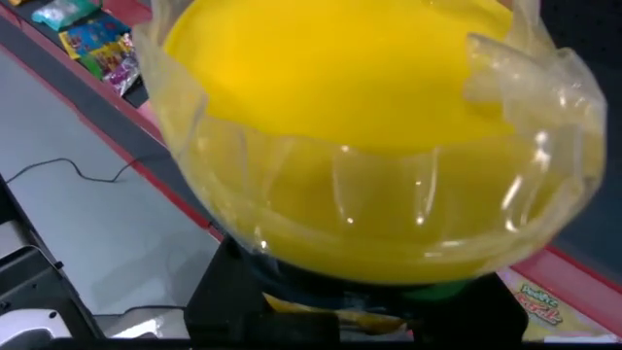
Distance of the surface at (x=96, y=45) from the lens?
0.98 m
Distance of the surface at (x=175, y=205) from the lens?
1.28 m
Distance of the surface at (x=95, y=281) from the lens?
1.16 m
